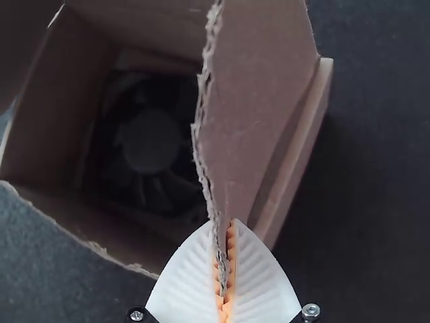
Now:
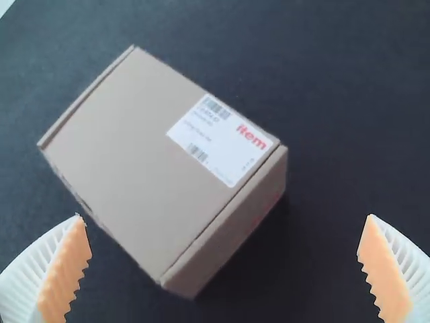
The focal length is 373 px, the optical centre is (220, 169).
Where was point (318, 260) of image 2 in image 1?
[414, 245]
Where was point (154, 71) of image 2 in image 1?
out of view
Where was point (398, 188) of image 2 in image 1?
out of view
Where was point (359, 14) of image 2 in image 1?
out of view
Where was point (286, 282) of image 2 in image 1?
[375, 274]
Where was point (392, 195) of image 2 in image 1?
out of view
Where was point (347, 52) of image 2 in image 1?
out of view
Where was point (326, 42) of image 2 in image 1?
out of view
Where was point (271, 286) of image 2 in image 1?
[356, 279]
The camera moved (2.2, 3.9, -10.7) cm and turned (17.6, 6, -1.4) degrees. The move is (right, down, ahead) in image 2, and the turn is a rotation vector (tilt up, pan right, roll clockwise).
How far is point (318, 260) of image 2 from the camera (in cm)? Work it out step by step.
Same point in image 1: (414, 245)
Lens distortion: too large to triangulate
Depth ~ 30.7 cm
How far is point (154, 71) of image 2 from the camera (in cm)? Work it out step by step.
Same point in image 1: out of view, so can't triangulate
Depth ~ 30.4 cm
